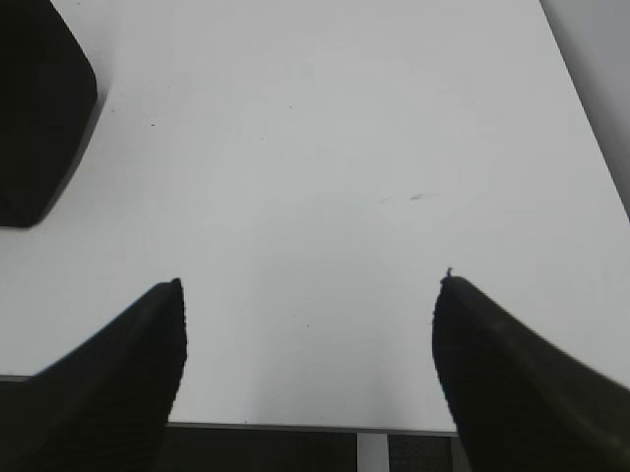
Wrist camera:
How far away from the viewer does point [509, 334] sit?

Point [509, 334] has a depth from the camera of 9.1cm.

Quick one: depth of point [485, 165]?

The depth of point [485, 165] is 42.1cm.

Range to point [341, 263]?

Looking through the camera, point [341, 263] is about 36.3cm away.

Is point [319, 308] nearer to the point the photo was taken from than point [466, 377]?

No.

